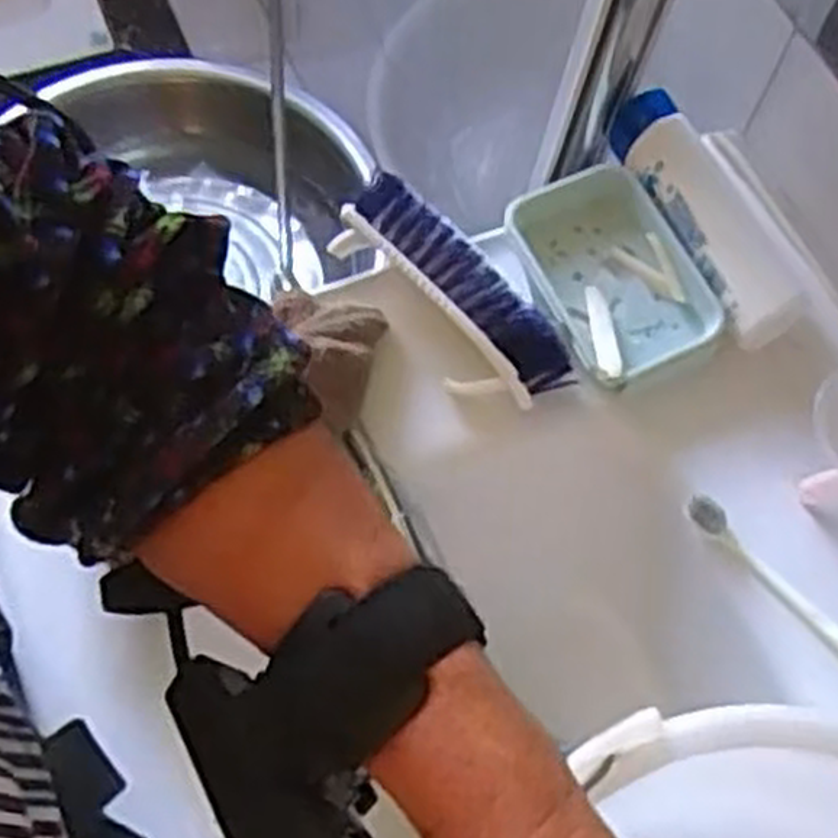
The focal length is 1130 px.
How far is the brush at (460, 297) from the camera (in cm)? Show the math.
Edges: (362, 189), (569, 385)
True size parallel to the image plane ~ 15.4 cm
Size in the image = sqrt((569 - 362)**2 + (385 - 189)**2) = 285 px
Distance from the camera = focal length * true size / size in the image = 1130 * 15.4 / 285 = 61.1 cm
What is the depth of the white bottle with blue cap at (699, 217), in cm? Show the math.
Edges: (631, 96), (788, 329)
True size parallel to the image plane ~ 16.1 cm
Size in the image = sqrt((788 - 631)**2 + (329 - 96)**2) = 281 px
Distance from the camera = focal length * true size / size in the image = 1130 * 16.1 / 281 = 64.7 cm
